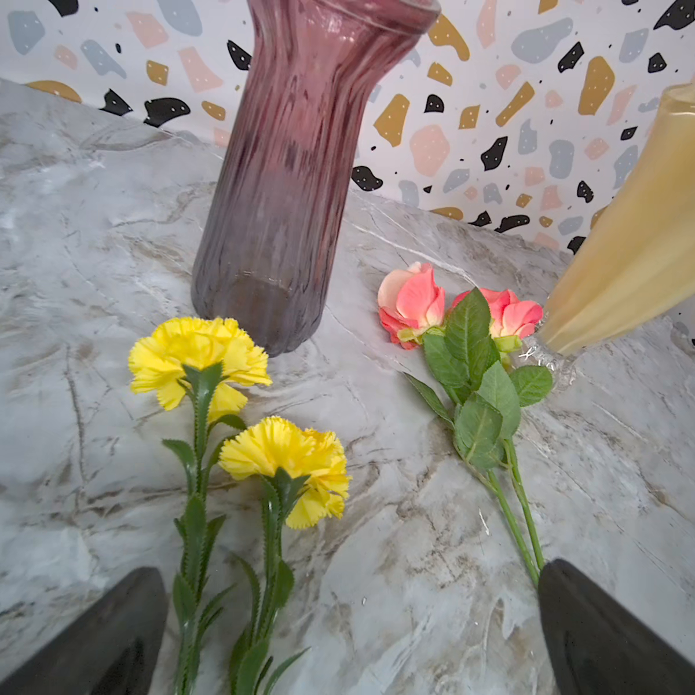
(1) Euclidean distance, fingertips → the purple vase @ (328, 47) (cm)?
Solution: 19.4 centimeters
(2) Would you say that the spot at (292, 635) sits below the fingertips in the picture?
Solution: yes
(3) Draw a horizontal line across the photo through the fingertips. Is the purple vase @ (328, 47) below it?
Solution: no
